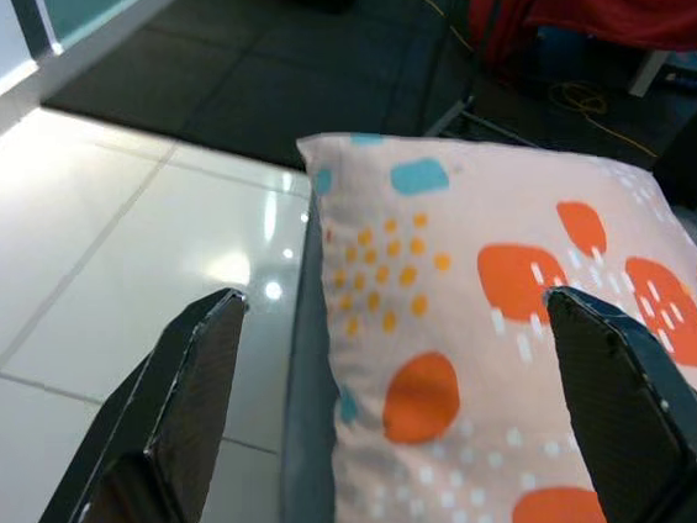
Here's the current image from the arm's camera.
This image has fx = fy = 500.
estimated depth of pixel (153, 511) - 0.07 meters
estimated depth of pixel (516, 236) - 0.38 meters
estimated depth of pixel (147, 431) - 0.07 meters
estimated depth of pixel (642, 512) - 0.07 meters
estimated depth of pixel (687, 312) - 0.37 meters
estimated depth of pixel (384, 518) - 0.30 meters
